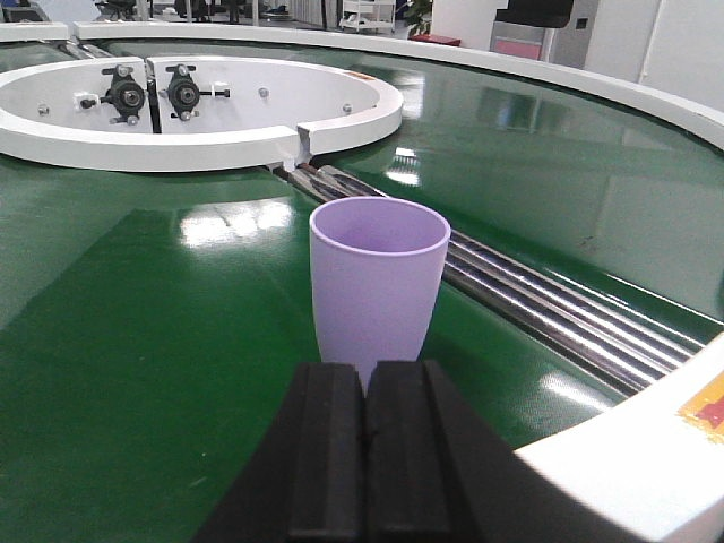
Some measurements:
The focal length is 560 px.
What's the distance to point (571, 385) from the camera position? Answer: 35.4 cm
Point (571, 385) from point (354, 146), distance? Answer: 47.6 cm
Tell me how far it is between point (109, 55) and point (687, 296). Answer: 123.8 cm
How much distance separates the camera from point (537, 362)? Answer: 37.3 cm
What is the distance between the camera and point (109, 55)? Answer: 125.7 cm
